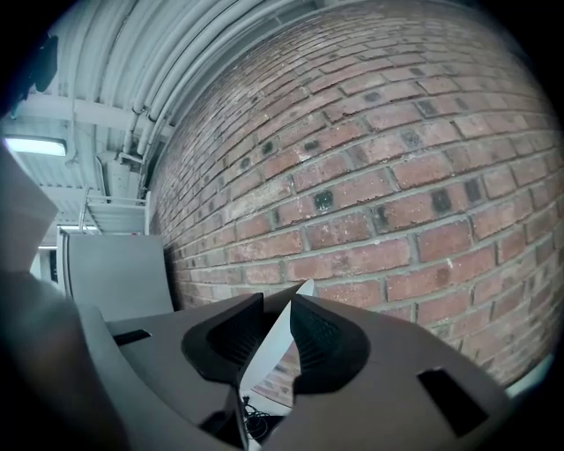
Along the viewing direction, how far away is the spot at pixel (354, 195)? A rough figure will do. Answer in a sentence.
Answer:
The spot at pixel (354, 195) sits about 0.21 meters away.
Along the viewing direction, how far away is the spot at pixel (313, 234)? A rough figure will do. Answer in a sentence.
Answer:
The spot at pixel (313, 234) sits about 0.25 meters away.
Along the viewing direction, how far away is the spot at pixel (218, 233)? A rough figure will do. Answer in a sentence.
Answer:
The spot at pixel (218, 233) sits about 0.39 meters away.
